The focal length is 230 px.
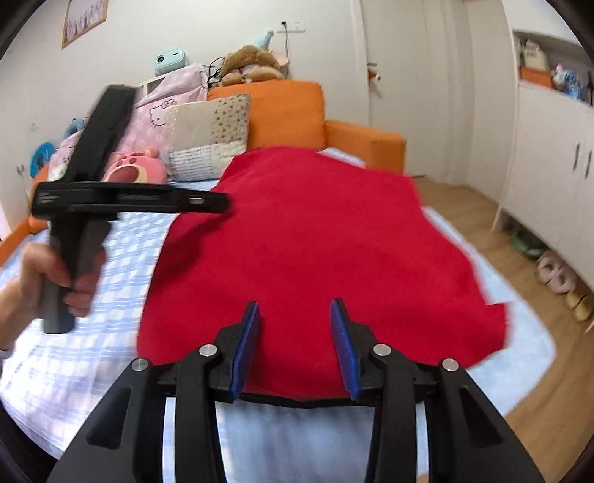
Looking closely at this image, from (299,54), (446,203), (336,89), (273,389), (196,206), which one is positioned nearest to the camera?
(273,389)

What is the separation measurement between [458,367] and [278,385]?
0.092m

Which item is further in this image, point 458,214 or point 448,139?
point 448,139

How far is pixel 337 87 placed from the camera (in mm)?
1258

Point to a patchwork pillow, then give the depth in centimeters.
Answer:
[209, 134], 81.3 centimeters

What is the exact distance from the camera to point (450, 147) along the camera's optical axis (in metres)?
1.598

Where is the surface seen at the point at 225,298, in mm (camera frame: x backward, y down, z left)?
(-140, 36, 45)

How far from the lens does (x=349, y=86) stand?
127.1 centimetres

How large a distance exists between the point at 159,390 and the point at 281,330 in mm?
75

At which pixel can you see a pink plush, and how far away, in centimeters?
(135, 170), 79.0 centimeters

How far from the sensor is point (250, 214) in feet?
0.633

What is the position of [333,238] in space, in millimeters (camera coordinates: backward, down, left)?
(-163, -2, -26)

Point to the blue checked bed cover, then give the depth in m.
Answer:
[118, 282], 0.373 m

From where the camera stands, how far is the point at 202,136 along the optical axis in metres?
0.815

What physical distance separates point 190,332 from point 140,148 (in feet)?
3.821

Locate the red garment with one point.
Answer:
(315,259)

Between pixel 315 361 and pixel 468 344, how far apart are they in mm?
86

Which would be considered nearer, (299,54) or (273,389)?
(273,389)

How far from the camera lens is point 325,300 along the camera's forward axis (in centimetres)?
13.1

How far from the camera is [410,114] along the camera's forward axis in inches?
62.65

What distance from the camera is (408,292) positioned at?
0.403ft
